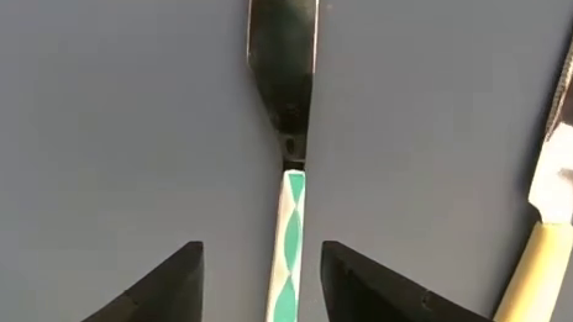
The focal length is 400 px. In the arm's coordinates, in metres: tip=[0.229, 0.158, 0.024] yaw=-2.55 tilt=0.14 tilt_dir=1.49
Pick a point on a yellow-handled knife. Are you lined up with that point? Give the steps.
Yellow-handled knife: at (551, 241)
Going straight down, the gripper lands at: (272, 214)
Error right in the image ~ 0.091 m
Error up in the image ~ -0.007 m
Image right, in the arm's axes = (cos(yaw), sin(yaw)) = (cos(-2.55), sin(-2.55)) = (-0.830, -0.558)
Image up, in the arm's axes = (-sin(yaw), cos(yaw)) = (0.558, -0.830)
Move = error right * image right + error up * image up = 0.091 * (-0.830, -0.558) + (-0.007) * (0.558, -0.830) = (-0.079, -0.045) m
Goal = tip + move = (0.229, 0.158) + (-0.079, -0.045) = (0.150, 0.113) m
Distance to move = sqrt((-0.079)**2 + (-0.045)**2) = 0.091 m
Lined up (within 0.02 m)? 0.091 >= 0.02, so no
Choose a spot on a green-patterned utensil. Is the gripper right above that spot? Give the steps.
Green-patterned utensil: at (282, 288)
Going straight down, the gripper lands at: (272, 214)
Error right in the image ~ 0.005 m
Error up in the image ~ -0.027 m
Image right, in the arm's axes = (cos(yaw), sin(yaw)) = (cos(-2.55), sin(-2.55)) = (-0.830, -0.558)
Image up, in the arm's axes = (-sin(yaw), cos(yaw)) = (0.558, -0.830)
Move = error right * image right + error up * image up = 0.005 * (-0.830, -0.558) + (-0.027) * (0.558, -0.830) = (-0.019, 0.020) m
Goal = tip + move = (0.229, 0.158) + (-0.019, 0.020) = (0.210, 0.178) m
Distance to move = sqrt((-0.019)**2 + 0.020**2) = 0.028 m
Lined up (within 0.02 m)? 0.028 >= 0.02, so no
